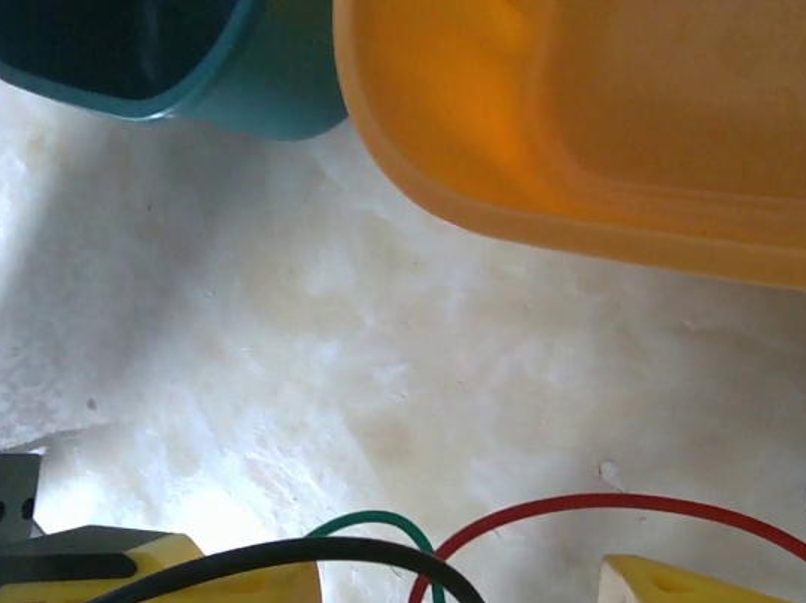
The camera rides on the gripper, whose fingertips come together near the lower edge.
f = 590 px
Prompt: How long is a straight line from the fingertips to the teal bin near x=245, y=66 (meters)? Digits only.
Response: 0.13

Prompt: What's the forward offset of the orange tray near x=712, y=137 from the fingertips along the tool axis (meters)? Digits only.
Response: 0.09

Prompt: From the wrist cam's point of view, where is the orange tray near x=712, y=137 relative to the gripper's aim, horizontally and vertically (meters)? Digits only. Positive means right and down.
Response: +0.06, -0.06

